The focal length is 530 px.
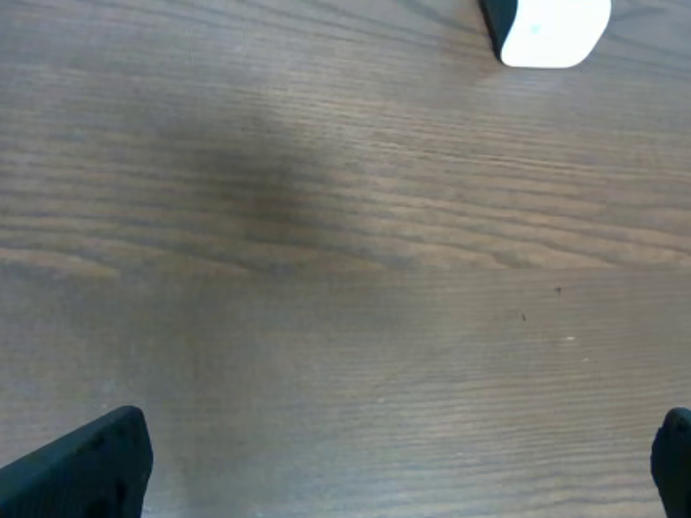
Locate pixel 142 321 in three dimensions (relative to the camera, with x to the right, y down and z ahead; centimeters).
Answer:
(-11.3, 3.5, 31.2)

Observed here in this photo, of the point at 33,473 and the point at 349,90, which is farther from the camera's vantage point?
the point at 349,90

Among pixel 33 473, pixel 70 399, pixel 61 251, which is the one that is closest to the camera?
pixel 33 473

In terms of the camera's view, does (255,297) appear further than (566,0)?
No

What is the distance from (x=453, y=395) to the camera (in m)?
0.33

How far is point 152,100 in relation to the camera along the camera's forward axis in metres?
0.36

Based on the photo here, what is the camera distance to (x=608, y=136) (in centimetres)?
43.5

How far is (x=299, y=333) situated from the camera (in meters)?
0.33

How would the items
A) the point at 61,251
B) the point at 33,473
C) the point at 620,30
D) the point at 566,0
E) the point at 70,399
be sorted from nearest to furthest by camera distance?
the point at 33,473
the point at 70,399
the point at 61,251
the point at 566,0
the point at 620,30

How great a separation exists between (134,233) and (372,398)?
0.17m

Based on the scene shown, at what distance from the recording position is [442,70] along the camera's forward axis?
423 millimetres

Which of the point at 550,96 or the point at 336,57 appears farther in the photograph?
the point at 550,96

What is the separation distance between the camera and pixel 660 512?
32.7 cm

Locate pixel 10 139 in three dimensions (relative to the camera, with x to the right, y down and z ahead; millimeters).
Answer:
(-198, -72, 335)

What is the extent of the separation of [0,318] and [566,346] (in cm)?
34.2

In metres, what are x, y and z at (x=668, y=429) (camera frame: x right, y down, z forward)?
(0.056, 0.030, 0.086)

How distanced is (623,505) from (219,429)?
0.26 meters

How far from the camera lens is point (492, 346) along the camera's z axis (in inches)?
13.64

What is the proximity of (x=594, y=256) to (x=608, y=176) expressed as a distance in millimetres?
80

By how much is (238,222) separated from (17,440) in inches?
6.34

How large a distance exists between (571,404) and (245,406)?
21.0 cm

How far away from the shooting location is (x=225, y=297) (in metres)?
0.33

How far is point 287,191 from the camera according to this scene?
0.36 m
